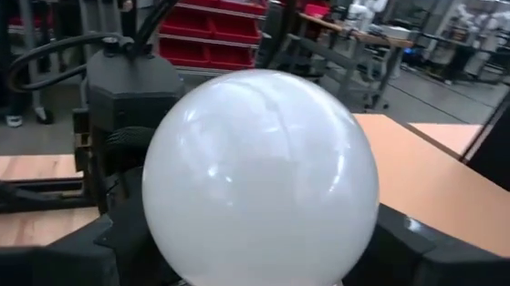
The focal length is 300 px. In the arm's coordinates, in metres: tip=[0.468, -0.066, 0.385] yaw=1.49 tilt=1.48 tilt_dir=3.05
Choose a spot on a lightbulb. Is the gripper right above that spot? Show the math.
Lightbulb: at (260, 187)
Going straight down, the gripper lands: below the picture
Error right in the picture ~ -0.007 m
Error up in the picture ~ -0.043 m (as if seen from straight overhead; perspective puts the point's pixel above the landing spot)
Picture right, in the arm's axes = (cos(yaw), sin(yaw)) = (cos(1.49), sin(1.49)) = (0.081, 0.997)
Picture up, in the arm's axes = (-sin(yaw), cos(yaw)) = (-0.997, 0.081)
Move = error right * picture right + error up * picture up = -0.007 * (0.081, 0.997) + (-0.043) * (-0.997, 0.081) = (0.042, -0.010) m
New position = tip + move = (0.468, -0.066) + (0.042, -0.010) = (0.510, -0.076) m
Distance to move = sqrt(0.042**2 + (-0.010)**2) = 0.043 m
Lined up (within 0.02 m)? 0.043 >= 0.02, so no
